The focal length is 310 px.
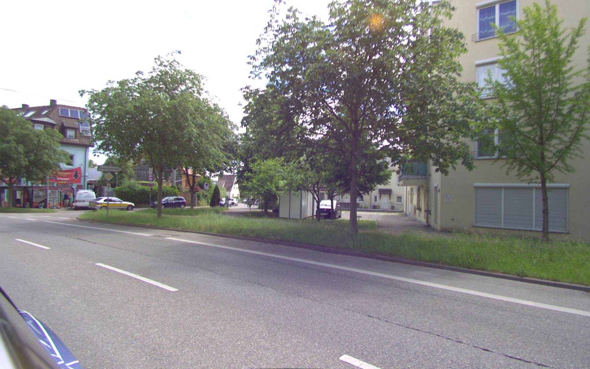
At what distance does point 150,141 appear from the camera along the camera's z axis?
1765 cm

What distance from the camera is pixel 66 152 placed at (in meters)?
36.3

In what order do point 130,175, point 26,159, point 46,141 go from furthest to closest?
point 130,175
point 46,141
point 26,159

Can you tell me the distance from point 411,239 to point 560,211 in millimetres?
9096

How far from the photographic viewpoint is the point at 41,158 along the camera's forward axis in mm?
27942

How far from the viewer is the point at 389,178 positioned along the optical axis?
15.4 meters

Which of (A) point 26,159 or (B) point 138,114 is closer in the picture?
(B) point 138,114

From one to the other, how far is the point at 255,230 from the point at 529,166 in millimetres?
11104

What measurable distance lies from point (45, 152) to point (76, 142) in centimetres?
972

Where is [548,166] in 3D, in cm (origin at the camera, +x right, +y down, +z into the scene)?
(904, -59, 1075)

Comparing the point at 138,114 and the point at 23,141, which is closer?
the point at 138,114

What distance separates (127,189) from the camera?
34383 mm

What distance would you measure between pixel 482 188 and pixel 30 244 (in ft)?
59.5

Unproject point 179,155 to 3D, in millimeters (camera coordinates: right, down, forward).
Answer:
(-6591, -1639, 18246)

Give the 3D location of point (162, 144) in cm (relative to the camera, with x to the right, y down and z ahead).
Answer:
(-736, -217, 1765)

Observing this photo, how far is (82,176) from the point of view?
3732cm

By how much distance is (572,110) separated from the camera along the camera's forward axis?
11431mm

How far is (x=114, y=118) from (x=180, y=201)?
72.5 ft

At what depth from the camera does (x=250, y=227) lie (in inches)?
523

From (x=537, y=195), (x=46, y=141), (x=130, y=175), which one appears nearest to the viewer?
(x=537, y=195)

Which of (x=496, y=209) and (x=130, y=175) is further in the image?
(x=130, y=175)

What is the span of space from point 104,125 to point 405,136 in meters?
15.0

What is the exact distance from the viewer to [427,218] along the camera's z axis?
1878cm
